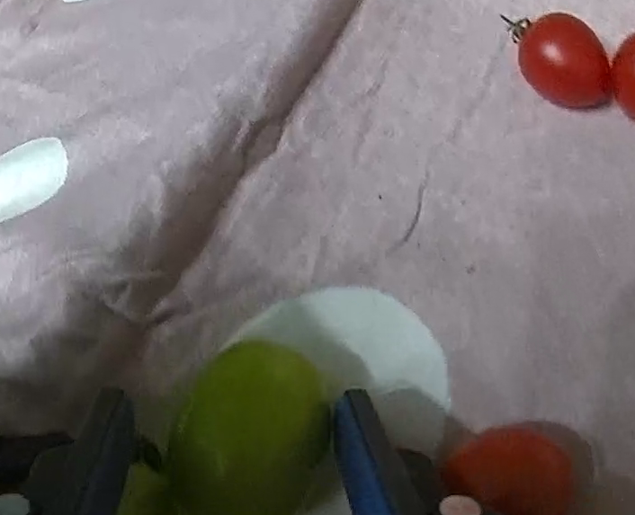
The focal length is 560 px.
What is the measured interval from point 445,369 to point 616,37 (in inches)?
5.02

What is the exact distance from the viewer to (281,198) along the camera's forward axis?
0.166m

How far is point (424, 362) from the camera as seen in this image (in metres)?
0.138

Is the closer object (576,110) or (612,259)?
(612,259)

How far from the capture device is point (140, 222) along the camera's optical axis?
0.488ft

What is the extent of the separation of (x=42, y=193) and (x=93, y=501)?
0.170 meters

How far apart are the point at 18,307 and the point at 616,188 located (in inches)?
7.20

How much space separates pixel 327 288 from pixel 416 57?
8.6 centimetres

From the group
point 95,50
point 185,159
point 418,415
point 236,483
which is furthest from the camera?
point 95,50

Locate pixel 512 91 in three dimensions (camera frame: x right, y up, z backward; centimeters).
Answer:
(6.5, 5.4, -16.7)

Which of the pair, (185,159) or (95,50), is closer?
(185,159)

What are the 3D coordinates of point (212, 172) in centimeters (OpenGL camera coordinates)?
(-3.0, 2.5, -15.8)

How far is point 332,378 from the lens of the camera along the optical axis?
0.142 metres

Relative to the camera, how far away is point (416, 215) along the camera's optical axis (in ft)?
0.519

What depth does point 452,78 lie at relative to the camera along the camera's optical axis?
0.570 feet

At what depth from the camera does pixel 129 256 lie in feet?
0.483

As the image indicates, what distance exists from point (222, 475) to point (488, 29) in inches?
6.48

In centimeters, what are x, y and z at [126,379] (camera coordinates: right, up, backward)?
(-5.5, -3.6, -15.0)

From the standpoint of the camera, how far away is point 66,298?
142 millimetres

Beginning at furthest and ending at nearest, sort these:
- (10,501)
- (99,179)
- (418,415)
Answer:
(99,179) → (418,415) → (10,501)

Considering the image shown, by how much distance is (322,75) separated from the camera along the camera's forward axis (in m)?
0.176

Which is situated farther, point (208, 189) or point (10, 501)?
point (208, 189)

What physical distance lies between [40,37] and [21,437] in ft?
0.851
